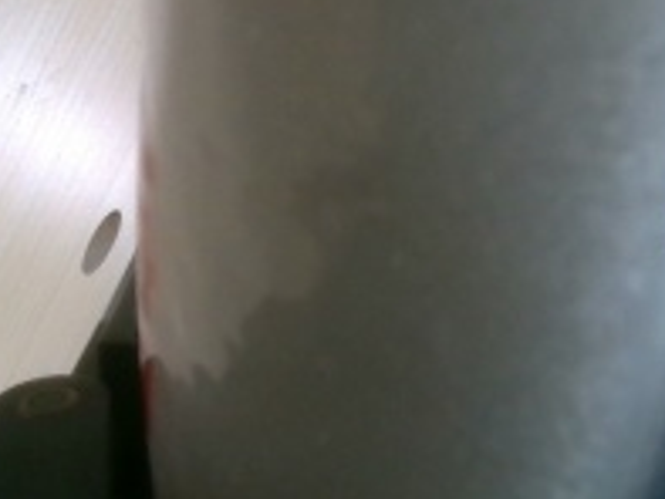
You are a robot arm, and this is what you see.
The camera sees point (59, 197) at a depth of 0.389 meters.
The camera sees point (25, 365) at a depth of 0.457 meters.
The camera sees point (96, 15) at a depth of 0.335 meters.
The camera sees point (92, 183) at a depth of 0.427 meters.
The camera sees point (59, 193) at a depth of 0.387 meters.
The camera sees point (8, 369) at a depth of 0.430 meters.
